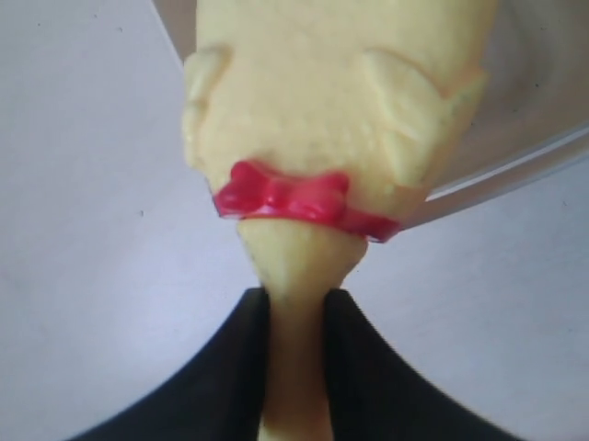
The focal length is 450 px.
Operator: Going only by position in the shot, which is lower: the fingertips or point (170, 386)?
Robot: Point (170, 386).
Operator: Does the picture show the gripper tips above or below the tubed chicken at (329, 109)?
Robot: Below.
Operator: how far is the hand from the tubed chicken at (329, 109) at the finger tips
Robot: 5.5 cm.
